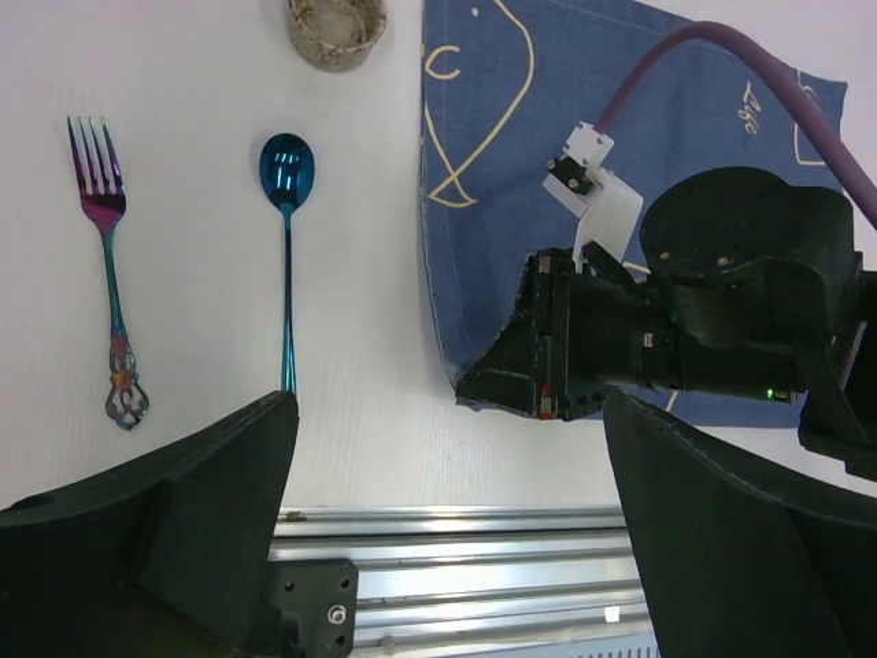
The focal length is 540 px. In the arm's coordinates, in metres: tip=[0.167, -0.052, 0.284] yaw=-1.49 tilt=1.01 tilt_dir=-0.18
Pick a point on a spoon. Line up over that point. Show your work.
Spoon: at (288, 156)
Where the gripper would land: (313, 385)
Error right in the picture ~ -0.025 m
Error up in the picture ~ 0.164 m
Picture right, in the arm's axes = (cos(yaw), sin(yaw)) = (cos(-1.49), sin(-1.49)) = (0.081, -0.997)
Picture up, in the arm's axes = (-sin(yaw), cos(yaw)) = (0.997, 0.081)
Move = error right * picture right + error up * picture up = -0.025 * (0.081, -0.997) + 0.164 * (0.997, 0.081) = (0.161, 0.038) m
New position = tip + move = (0.167, -0.052) + (0.161, 0.038) = (0.328, -0.014) m
Distance to move = sqrt(0.161**2 + 0.038**2) = 0.165 m
Lined up before moving (within 0.02 m)? 0.165 >= 0.02, so no
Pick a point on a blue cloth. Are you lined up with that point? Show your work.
Blue cloth: at (515, 69)
Where the gripper would land: (313, 385)
Error right in the picture ~ 0.171 m
Error up in the picture ~ 0.283 m
Picture right, in the arm's axes = (cos(yaw), sin(yaw)) = (cos(-1.49), sin(-1.49)) = (0.081, -0.997)
Picture up, in the arm's axes = (-sin(yaw), cos(yaw)) = (0.997, 0.081)
Move = error right * picture right + error up * picture up = 0.171 * (0.081, -0.997) + 0.283 * (0.997, 0.081) = (0.296, -0.148) m
New position = tip + move = (0.167, -0.052) + (0.296, -0.148) = (0.463, -0.200) m
Distance to move = sqrt(0.296**2 + (-0.148)**2) = 0.331 m
Lined up (within 0.02 m)? 0.331 >= 0.02, so no
